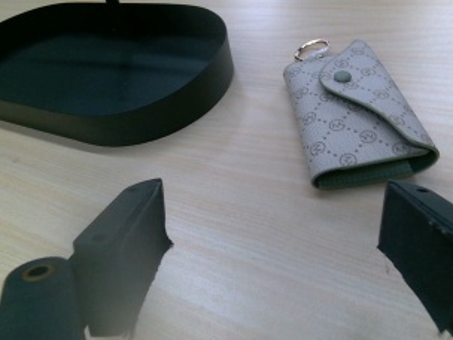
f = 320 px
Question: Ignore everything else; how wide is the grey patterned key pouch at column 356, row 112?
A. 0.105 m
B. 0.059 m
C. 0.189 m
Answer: B

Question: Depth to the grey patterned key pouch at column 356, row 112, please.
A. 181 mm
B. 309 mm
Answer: A

